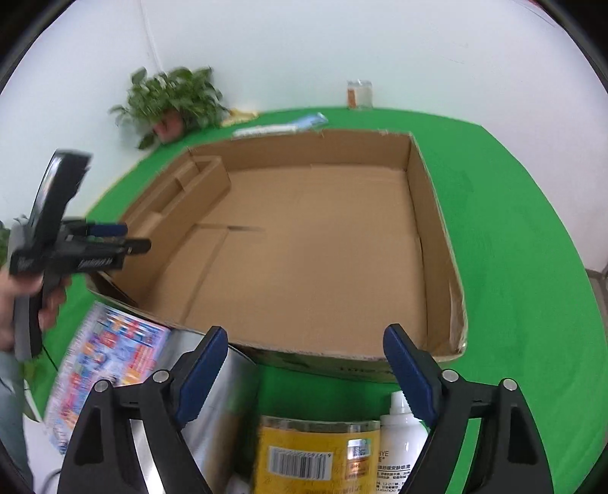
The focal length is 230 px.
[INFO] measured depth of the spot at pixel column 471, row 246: 11 inches
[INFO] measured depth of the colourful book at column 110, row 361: 7 inches
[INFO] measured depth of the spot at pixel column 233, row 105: 32 inches
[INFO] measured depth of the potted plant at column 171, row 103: 25 inches
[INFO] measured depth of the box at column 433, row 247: 9 inches
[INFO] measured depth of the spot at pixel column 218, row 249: 13 inches
